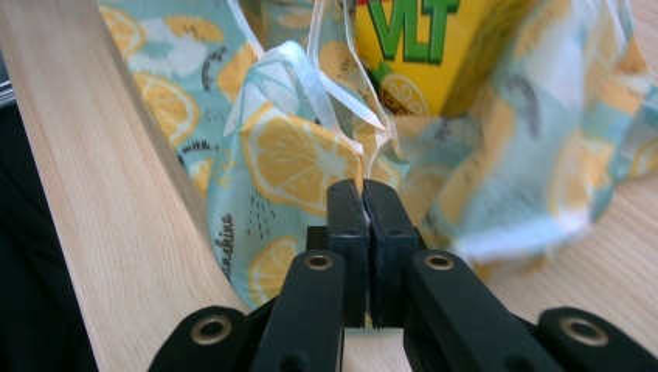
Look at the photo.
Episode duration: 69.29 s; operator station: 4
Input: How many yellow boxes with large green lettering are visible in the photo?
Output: There is one such box.
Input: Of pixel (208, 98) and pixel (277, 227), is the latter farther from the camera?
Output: No.
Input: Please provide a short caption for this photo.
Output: Gripper at a lemon-patterned fabric bag
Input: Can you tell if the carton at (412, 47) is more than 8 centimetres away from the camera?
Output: Yes.
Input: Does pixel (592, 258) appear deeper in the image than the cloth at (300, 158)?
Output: Yes.
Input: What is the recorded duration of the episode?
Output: 69.29 s
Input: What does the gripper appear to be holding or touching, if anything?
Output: The gripper appears to be pinching the edge of the fabric with the citrus print.
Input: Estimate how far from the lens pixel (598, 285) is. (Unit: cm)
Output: About 15.4 centimetres.
